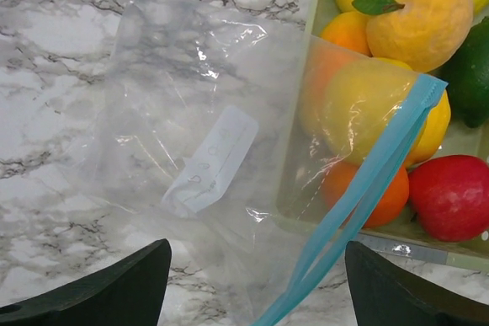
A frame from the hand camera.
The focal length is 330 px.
1. Which way, left or right, would I slide the gripper in a photo edit to move it away from the red apple located at (455,189)?
left
2. Calling sorted(objects, key=lambda o: o.y) on pixel coordinates with y pointing down, which is last, the food located at (485,73) or the red apple located at (455,189)?
the red apple
3. From which side should air be blown at the food located at (485,73) to move it away from the photo's middle, right or left?
left
